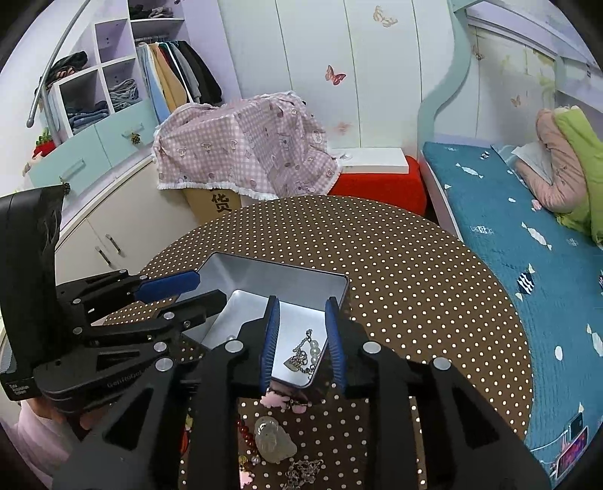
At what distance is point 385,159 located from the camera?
1192mm

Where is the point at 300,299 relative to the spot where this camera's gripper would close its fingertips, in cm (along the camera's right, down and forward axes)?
(-0.2, 1.7, 9.7)

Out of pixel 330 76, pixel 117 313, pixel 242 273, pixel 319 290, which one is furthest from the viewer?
pixel 330 76

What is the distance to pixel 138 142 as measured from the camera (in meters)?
0.823

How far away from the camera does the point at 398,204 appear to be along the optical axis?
1.208 metres

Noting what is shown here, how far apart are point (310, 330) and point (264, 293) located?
0.220 feet

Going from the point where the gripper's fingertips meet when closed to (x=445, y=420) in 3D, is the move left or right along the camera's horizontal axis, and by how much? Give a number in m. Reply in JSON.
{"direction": "right", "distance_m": 0.038}

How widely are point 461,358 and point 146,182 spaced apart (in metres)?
1.150

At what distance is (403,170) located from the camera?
110.8 centimetres

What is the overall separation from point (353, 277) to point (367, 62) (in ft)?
4.399

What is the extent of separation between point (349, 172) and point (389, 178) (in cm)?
21.7

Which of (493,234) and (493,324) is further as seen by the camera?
(493,234)

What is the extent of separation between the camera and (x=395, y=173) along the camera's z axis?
1.130 metres

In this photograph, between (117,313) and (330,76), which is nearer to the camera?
(117,313)

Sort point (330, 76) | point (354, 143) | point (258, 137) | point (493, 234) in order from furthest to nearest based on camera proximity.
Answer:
point (354, 143), point (330, 76), point (258, 137), point (493, 234)

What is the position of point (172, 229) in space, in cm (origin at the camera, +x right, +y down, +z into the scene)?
(-63.3, -7.9, 101.9)

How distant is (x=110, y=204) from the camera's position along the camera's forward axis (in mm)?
680

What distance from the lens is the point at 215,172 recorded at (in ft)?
3.004

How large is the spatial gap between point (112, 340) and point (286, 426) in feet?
0.487

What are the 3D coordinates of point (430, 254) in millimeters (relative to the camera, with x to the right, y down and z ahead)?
(161, 11, 257)

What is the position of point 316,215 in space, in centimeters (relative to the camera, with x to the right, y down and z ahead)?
(2.4, -4.7, 36.0)

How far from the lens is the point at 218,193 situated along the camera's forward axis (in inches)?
39.30

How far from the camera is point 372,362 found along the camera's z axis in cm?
6.9

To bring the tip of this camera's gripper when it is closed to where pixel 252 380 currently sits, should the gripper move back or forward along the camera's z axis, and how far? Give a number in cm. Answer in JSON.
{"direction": "back", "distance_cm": 6.5}

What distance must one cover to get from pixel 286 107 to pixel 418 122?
80.1 centimetres

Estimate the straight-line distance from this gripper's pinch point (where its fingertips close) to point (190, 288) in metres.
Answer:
0.106

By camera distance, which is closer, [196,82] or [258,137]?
[258,137]
